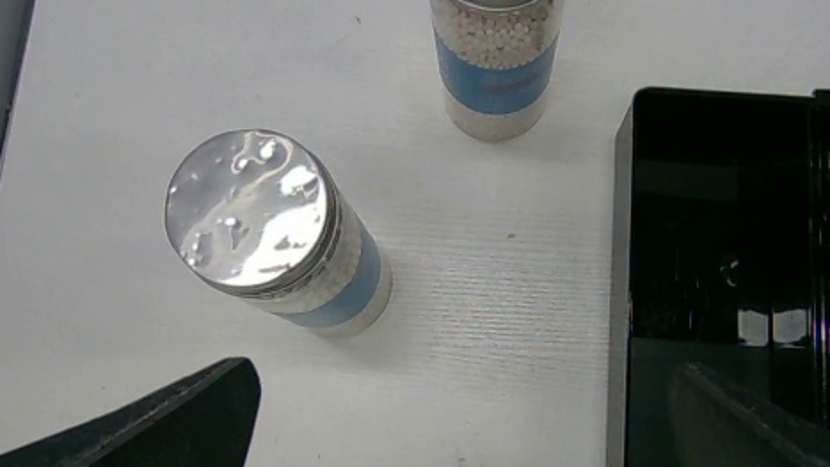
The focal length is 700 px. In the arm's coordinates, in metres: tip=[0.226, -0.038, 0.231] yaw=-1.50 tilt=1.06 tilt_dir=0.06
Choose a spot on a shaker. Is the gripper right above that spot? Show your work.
Shaker: pixel (263, 224)
Spot straight below the gripper: (476, 403)
Error right in the picture ~ -0.070 m
Error up in the picture ~ 0.055 m
Picture right, in the arm's axes = (cos(yaw), sin(yaw)) = (cos(-1.50), sin(-1.50)) = (0.071, -0.997)
Picture up, in the arm's axes = (-sin(yaw), cos(yaw)) = (0.997, 0.071)
Move = error right * picture right + error up * picture up = -0.070 * (0.071, -0.997) + 0.055 * (0.997, 0.071) = (0.050, 0.074) m
Goal = tip + move = (0.226, -0.038) + (0.050, 0.074) = (0.276, 0.036) m
Distance to move = sqrt(0.050**2 + 0.074**2) = 0.089 m
Lined up (within 0.02 m)? 0.089 >= 0.02, so no
